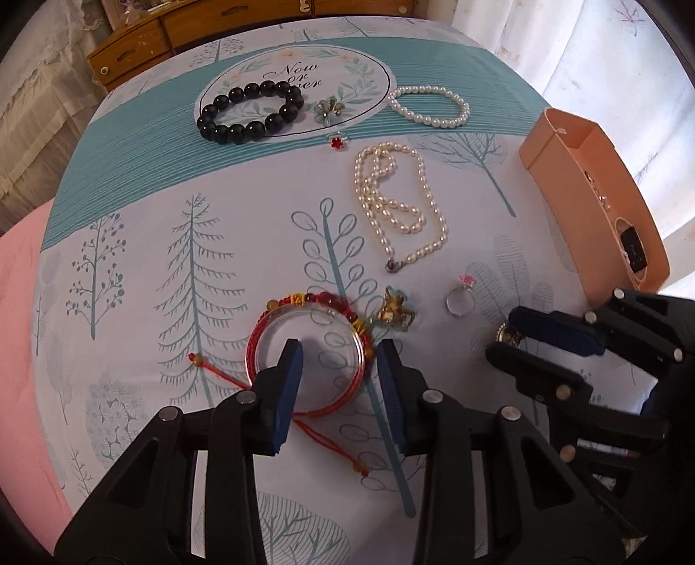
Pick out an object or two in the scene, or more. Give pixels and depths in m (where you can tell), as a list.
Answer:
- pearl necklace (399, 204)
- red cord bracelet (304, 304)
- tree-print cloth (173, 244): 0.150 m

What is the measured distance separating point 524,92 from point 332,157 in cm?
30.0

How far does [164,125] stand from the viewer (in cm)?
19.6

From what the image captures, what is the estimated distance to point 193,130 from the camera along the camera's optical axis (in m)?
0.189

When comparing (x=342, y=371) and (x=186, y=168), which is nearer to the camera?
(x=342, y=371)

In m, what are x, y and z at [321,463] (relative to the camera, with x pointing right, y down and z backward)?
(-0.010, 0.096, -0.109)

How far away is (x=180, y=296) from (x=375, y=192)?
0.134m

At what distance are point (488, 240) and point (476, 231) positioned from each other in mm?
10

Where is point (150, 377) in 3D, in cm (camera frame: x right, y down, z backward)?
(-11.3, 6.2, -12.1)

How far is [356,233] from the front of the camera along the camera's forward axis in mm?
151

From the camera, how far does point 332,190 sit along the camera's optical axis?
16.1 centimetres

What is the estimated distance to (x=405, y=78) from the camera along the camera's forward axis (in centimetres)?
21.3

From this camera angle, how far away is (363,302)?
137 mm

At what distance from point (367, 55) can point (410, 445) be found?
346 mm

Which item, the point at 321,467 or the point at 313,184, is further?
the point at 313,184

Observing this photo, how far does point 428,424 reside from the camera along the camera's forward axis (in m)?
0.069

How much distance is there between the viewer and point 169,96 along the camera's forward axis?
0.218m
